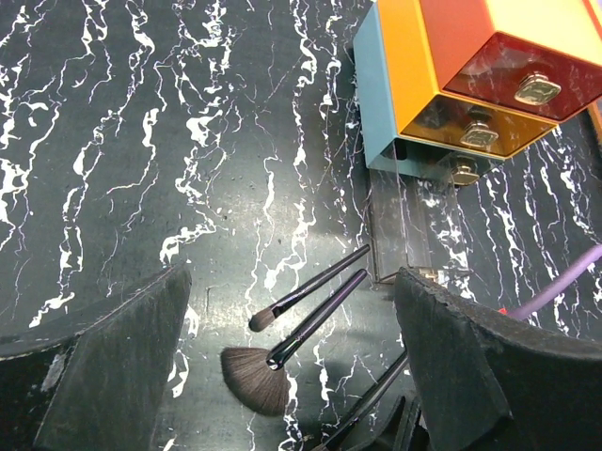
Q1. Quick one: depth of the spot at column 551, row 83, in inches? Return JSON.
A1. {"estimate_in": 13.1}

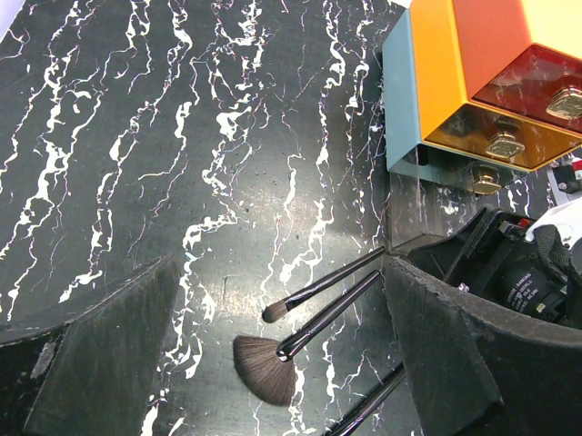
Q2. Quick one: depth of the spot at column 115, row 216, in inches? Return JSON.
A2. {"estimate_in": 14.0}

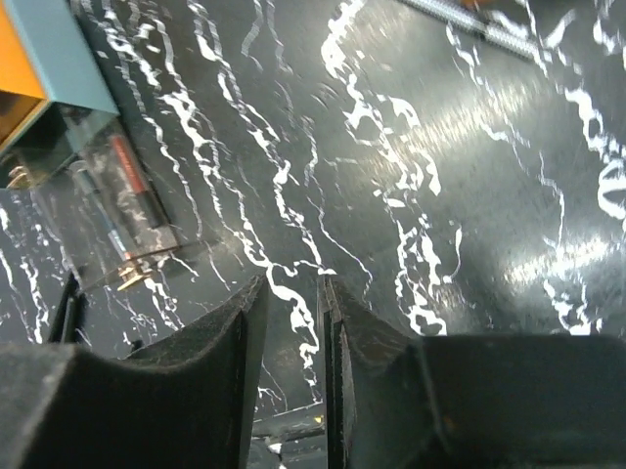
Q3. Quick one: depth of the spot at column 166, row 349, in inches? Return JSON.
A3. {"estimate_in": 3.0}

